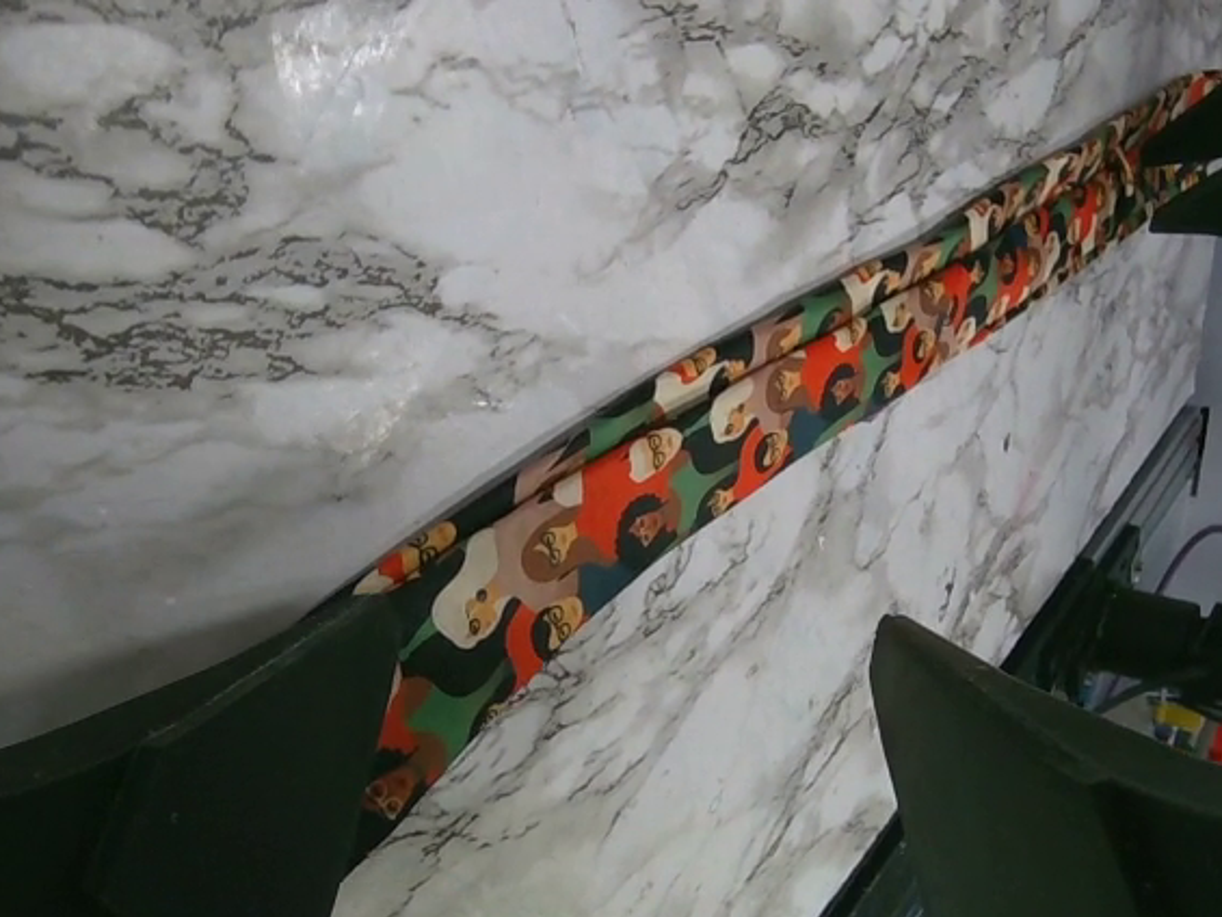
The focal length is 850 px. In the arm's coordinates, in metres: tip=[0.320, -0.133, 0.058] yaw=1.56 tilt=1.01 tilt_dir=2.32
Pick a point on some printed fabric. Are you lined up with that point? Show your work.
Printed fabric: pixel (500, 582)
Where the gripper would land if lowered vertically: (495, 595)
Offset right in the image ≈ 0.002 m
Offset up in the image ≈ 0.002 m
Image right, in the arm's axes = (cos(yaw), sin(yaw)) = (cos(1.56), sin(1.56)) = (0.011, 1.000)
Image up, in the arm's axes = (-sin(yaw), cos(yaw)) = (-1.000, 0.011)
Move = offset right × image right + offset up × image up = 0.002 × (0.011, 1.000) + 0.002 × (-1.000, 0.011) = (-0.002, 0.002) m
Target = tip + move = (0.320, -0.133) + (-0.002, 0.002) = (0.318, -0.131) m
Length of the move = √((-0.002)² + 0.002²) = 0.003 m
Lined up (within 0.02 m)? 0.003 < 0.02, so yes
